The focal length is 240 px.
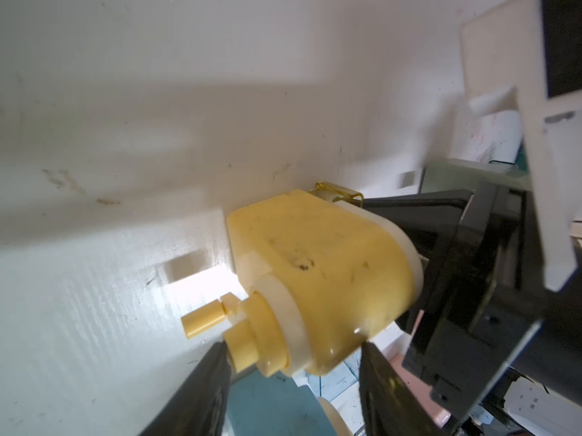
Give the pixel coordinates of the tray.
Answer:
(339,192)

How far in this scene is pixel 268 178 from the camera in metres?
0.141

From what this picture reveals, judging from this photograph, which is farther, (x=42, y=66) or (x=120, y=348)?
(x=120, y=348)

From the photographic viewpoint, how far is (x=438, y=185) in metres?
0.223

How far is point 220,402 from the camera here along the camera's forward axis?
0.282 feet

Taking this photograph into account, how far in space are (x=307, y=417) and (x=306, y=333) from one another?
114mm

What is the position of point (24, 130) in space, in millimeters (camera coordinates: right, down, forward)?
(-90, -28, 83)

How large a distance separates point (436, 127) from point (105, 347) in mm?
285

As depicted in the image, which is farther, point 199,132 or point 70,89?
point 199,132

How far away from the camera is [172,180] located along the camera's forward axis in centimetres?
11.4

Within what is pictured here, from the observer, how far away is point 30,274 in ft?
0.319

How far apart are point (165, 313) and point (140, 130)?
0.297ft

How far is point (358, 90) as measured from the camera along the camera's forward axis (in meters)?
0.157

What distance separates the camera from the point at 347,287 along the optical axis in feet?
0.293

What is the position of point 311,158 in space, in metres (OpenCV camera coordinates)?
(0.013, -0.035, 0.154)

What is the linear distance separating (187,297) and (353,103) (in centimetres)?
15.2

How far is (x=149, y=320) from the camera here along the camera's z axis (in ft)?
0.431

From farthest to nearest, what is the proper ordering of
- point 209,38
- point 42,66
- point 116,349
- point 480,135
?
point 480,135, point 116,349, point 209,38, point 42,66
